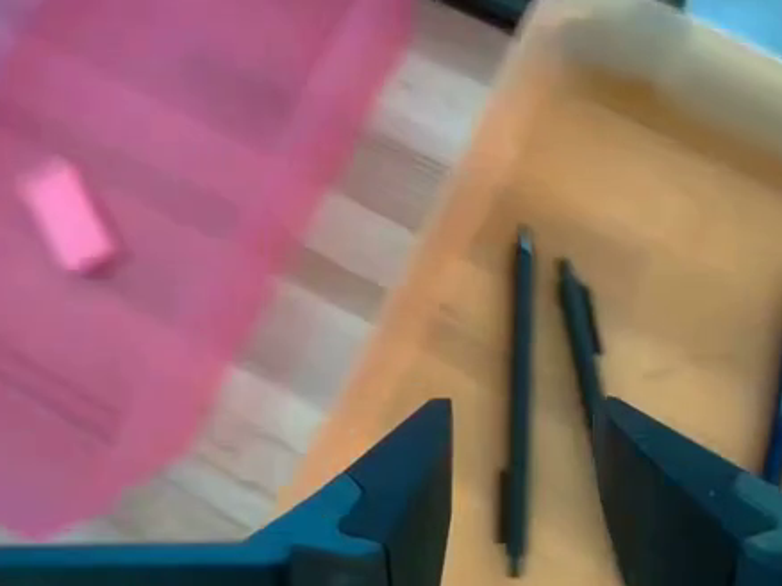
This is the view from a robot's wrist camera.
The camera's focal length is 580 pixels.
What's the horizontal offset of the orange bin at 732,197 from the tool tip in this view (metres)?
Looks like 0.101 metres right.
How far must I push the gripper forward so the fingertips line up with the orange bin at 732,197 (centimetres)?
Around 15.8 centimetres forward.
